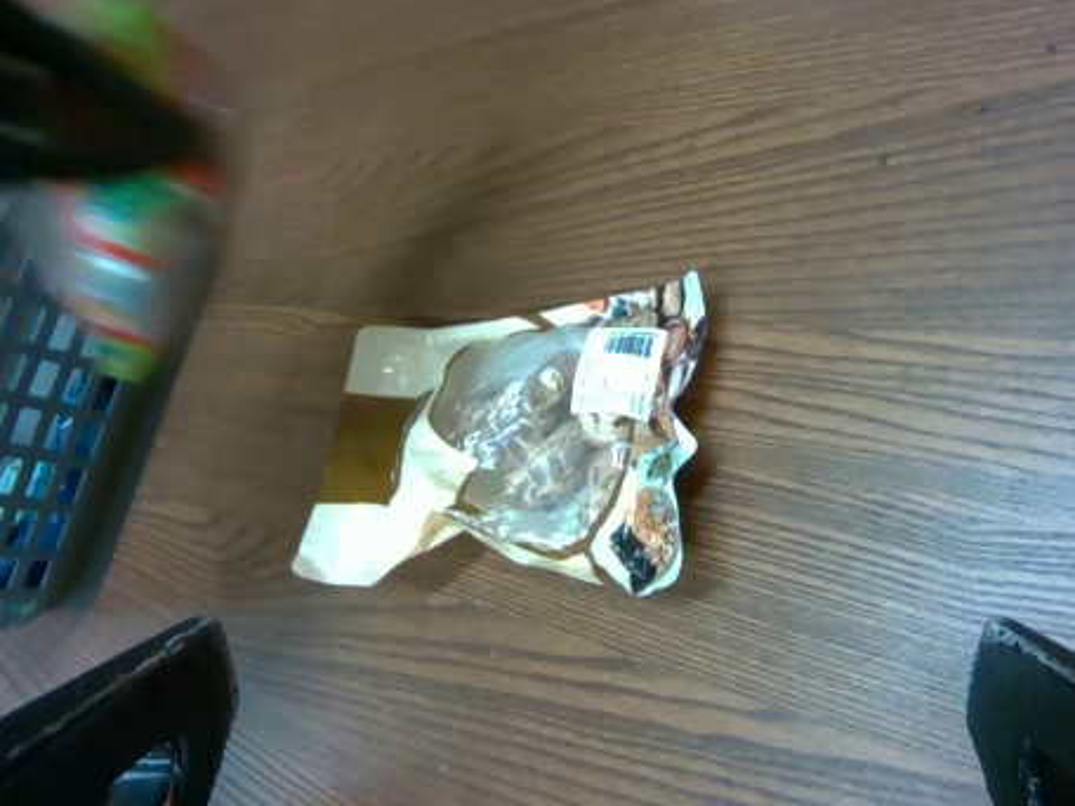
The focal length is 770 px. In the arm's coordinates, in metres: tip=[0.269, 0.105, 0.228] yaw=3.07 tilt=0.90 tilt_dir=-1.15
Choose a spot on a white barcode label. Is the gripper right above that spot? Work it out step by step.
White barcode label: at (616, 380)
Spot straight below the gripper: (920, 647)
Offset right in the picture ≈ -0.114 m
Offset up in the picture ≈ 0.116 m
Picture right, in the arm's axes = (cos(yaw), sin(yaw)) = (cos(3.07), sin(3.07)) = (-0.997, 0.072)
Picture up, in the arm's axes = (-sin(yaw), cos(yaw)) = (-0.072, -0.997)
Move = offset right × picture right + offset up × picture up = -0.114 × (-0.997, 0.072) + 0.116 × (-0.072, -0.997) = (0.105, -0.124) m
Goal = tip + move = (0.269, 0.105) + (0.105, -0.124) = (0.374, -0.019) m
Length of the move = √(0.105² + (-0.124)²) = 0.162 m
Lined up (within 0.02 m)? 0.162 ≥ 0.02, so no
